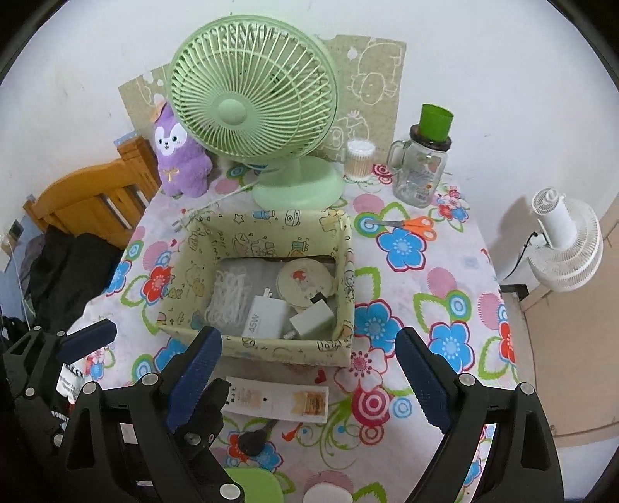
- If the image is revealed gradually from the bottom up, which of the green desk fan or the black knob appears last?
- the green desk fan
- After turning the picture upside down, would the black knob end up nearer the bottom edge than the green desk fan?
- no
